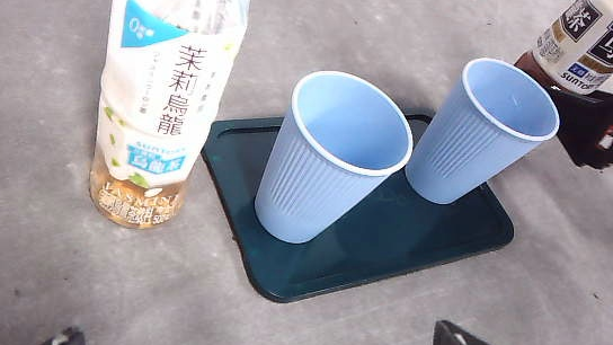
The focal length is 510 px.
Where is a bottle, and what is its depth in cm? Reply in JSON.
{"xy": [180, 1], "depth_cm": 22.4}
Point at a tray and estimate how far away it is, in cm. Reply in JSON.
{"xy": [396, 232], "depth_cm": 43.8}
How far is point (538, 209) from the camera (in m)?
0.526
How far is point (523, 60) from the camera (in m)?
0.479
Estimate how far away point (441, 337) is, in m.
0.117
